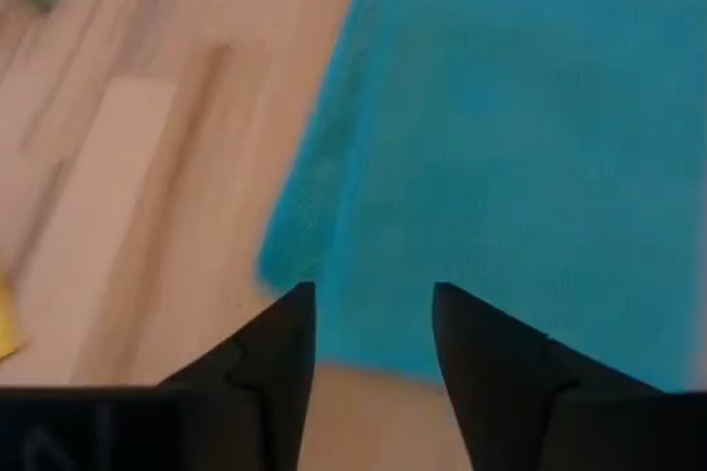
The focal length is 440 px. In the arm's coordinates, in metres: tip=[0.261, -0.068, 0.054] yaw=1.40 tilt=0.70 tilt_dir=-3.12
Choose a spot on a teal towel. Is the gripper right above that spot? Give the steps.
Teal towel: at (502, 173)
Where the gripper would land: (394, 334)
Offset right in the image ≈ 0.045 m
Offset up in the image ≈ 0.061 m
Image right, in the arm's axes = (cos(yaw), sin(yaw)) = (cos(1.40), sin(1.40)) = (0.170, 0.985)
Image up, in the arm's axes = (-sin(yaw), cos(yaw)) = (-0.985, 0.170)
Move = offset right × image right + offset up × image up = 0.045 × (0.170, 0.985) + 0.061 × (-0.985, 0.170) = (-0.052, 0.055) m
Target = tip + move = (0.261, -0.068) + (-0.052, 0.055) = (0.209, -0.013) m
Distance to move = √((-0.052)² + 0.055²) = 0.076 m
Lined up (within 0.02 m)? 0.076 ≥ 0.02, so no
